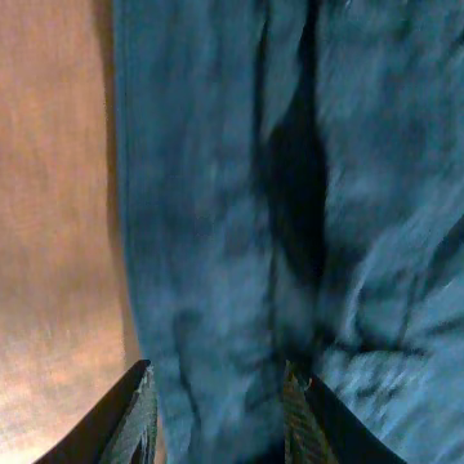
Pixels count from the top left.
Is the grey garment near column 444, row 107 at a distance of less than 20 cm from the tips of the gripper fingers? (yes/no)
yes
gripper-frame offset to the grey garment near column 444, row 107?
right by 6.7 cm, up by 5.1 cm, forward by 5.8 cm
